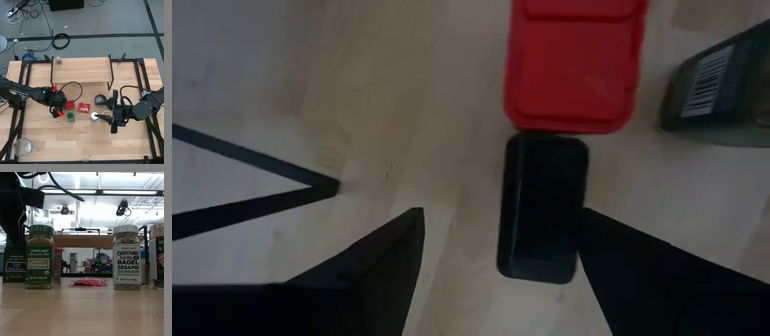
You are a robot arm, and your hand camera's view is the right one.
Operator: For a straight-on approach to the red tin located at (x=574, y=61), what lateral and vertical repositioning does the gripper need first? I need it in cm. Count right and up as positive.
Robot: 2.6, 5.6
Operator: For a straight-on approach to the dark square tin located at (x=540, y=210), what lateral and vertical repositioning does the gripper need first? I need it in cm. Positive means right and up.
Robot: 1.5, 0.2
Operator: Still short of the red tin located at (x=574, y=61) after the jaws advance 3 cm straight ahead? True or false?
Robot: False
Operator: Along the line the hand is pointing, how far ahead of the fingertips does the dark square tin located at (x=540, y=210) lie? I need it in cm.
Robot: 0.6
